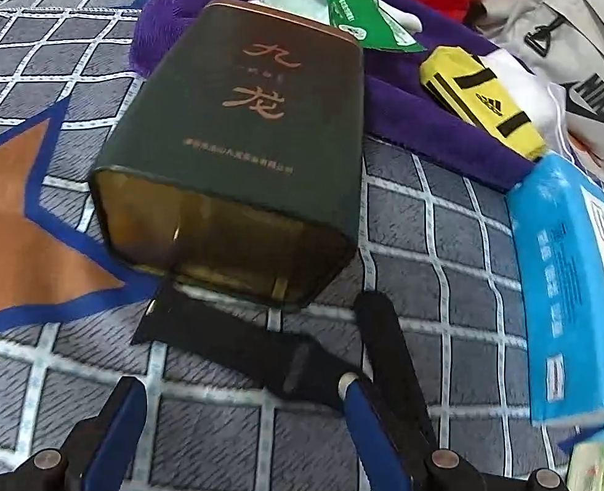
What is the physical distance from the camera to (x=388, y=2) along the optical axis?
0.312 metres

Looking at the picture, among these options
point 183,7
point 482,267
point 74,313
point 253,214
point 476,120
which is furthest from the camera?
point 476,120

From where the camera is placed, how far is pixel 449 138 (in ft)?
0.690

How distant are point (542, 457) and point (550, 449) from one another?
11 millimetres

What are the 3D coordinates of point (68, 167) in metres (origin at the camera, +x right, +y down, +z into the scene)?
(-0.105, -0.039, 0.148)

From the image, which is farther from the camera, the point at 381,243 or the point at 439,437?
the point at 381,243

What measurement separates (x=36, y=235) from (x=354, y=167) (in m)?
0.126

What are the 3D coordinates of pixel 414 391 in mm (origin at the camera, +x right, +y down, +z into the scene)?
(51, 62, 153)

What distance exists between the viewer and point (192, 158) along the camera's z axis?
9.6 cm

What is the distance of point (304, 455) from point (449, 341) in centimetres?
9.0

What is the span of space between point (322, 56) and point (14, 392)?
6.85 inches

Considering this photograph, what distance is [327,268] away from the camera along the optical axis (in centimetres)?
11.9

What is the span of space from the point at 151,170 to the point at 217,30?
3.11 inches

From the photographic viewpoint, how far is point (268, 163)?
0.337 feet

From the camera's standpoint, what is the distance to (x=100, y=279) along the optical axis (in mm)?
130

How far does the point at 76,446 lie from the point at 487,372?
183mm

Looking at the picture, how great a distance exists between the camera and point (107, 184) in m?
0.095

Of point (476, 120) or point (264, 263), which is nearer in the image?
point (264, 263)

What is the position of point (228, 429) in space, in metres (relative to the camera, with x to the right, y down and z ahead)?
(-0.025, 0.065, 0.120)

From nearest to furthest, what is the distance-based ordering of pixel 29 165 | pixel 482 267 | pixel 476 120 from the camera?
pixel 29 165, pixel 482 267, pixel 476 120

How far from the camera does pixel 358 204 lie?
110mm

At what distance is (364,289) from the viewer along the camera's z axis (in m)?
0.168
